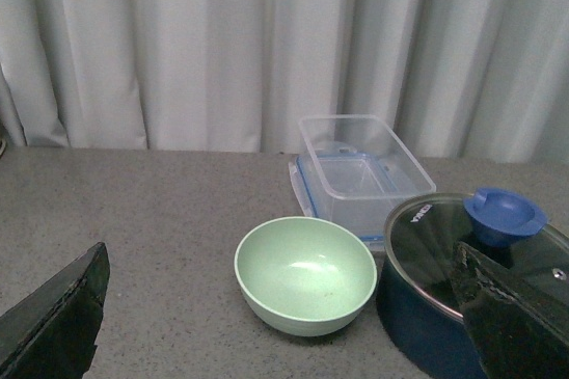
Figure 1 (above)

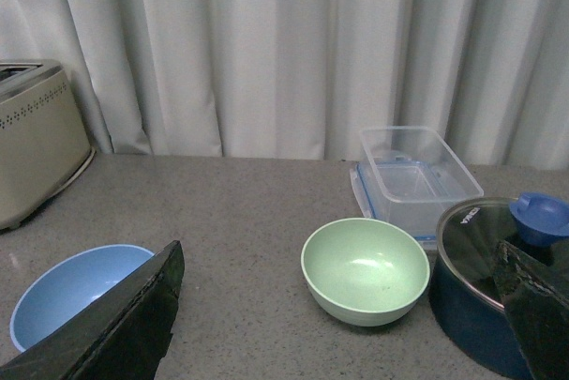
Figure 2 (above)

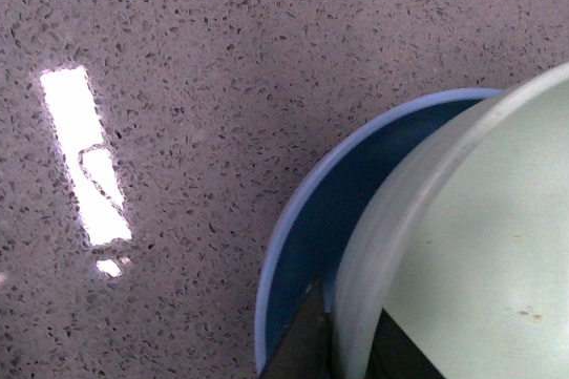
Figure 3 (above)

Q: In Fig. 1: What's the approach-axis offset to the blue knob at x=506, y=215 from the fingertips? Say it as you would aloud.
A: nineteen centimetres
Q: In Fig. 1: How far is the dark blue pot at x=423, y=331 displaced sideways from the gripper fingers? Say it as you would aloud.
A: right by fourteen centimetres
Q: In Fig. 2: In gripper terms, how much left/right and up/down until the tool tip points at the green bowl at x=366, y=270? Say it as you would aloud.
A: right by seven centimetres, down by twenty-six centimetres
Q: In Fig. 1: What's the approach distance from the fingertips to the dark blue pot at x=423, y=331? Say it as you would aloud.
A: fifteen centimetres
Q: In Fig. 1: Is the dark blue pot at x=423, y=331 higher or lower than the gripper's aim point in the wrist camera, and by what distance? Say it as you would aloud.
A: down by twenty-two centimetres
